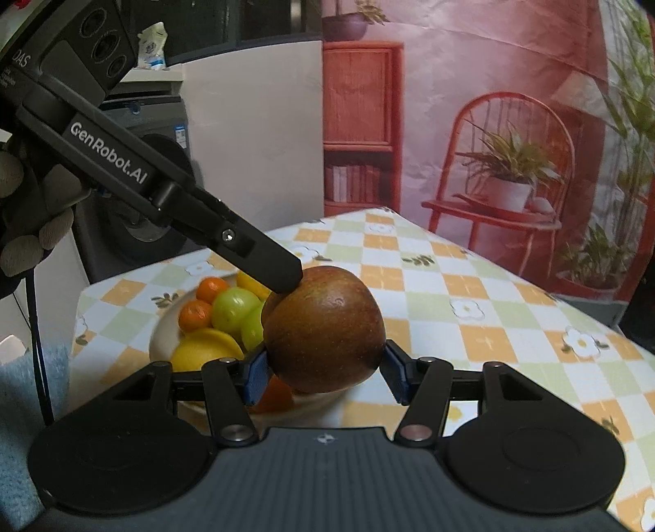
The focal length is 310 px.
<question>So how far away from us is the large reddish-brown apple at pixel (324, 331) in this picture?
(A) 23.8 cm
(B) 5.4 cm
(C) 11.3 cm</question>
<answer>C</answer>
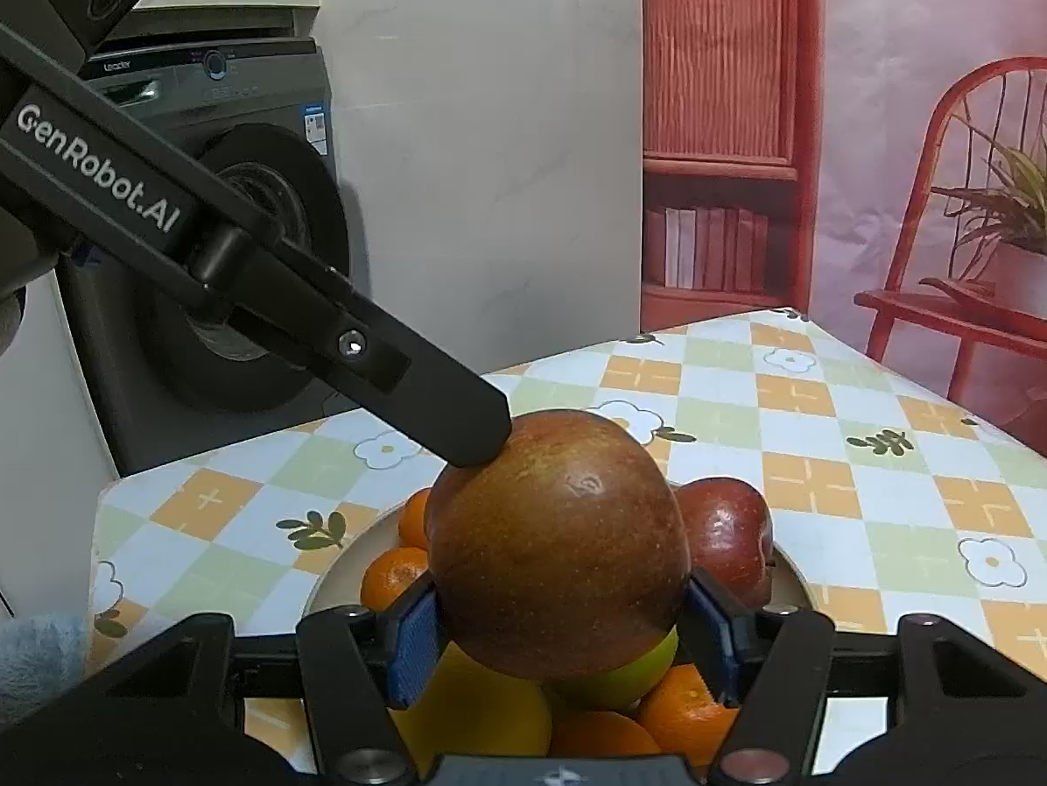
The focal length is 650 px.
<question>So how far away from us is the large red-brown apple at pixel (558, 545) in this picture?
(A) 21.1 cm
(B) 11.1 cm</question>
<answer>B</answer>
